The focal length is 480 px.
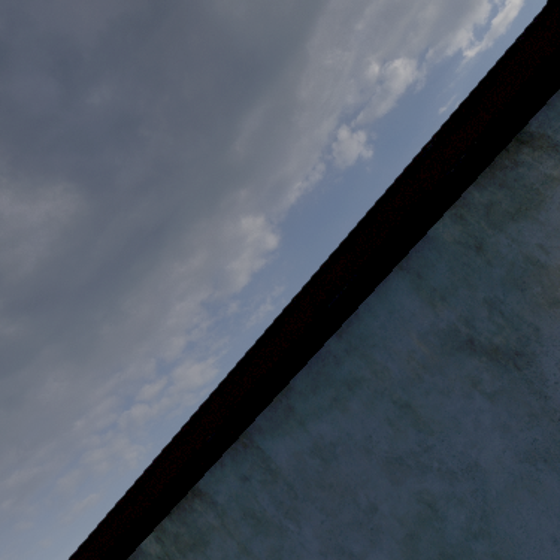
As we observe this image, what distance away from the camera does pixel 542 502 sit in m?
1.99

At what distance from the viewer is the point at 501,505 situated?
206 centimetres

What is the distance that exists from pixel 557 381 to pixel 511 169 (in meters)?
0.94

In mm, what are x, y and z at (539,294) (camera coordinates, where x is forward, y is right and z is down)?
(2013, 1138, 69)

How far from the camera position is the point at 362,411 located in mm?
2337

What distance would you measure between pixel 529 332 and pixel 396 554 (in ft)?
4.12

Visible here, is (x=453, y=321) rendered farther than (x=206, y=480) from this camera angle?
No

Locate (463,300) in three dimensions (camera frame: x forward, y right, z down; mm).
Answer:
(2144, 853, 101)

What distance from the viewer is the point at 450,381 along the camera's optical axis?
7.10ft

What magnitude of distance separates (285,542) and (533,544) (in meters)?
1.22

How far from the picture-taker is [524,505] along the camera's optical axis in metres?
2.02

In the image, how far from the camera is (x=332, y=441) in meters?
2.40

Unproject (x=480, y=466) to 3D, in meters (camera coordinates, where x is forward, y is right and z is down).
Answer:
(2.10, 0.93, 0.86)

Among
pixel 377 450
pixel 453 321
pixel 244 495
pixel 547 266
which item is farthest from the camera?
pixel 244 495

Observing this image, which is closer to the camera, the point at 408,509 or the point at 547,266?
the point at 547,266

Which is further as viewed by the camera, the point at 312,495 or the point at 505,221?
the point at 312,495

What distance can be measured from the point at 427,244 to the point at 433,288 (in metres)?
0.21

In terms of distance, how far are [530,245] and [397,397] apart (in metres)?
0.92

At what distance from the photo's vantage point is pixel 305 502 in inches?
96.8

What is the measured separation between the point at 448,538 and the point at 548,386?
33.8 inches

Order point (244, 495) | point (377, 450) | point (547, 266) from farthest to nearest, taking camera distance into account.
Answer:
point (244, 495) > point (377, 450) > point (547, 266)

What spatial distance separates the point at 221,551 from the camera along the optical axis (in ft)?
8.75

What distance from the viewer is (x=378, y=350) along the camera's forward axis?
7.57 ft
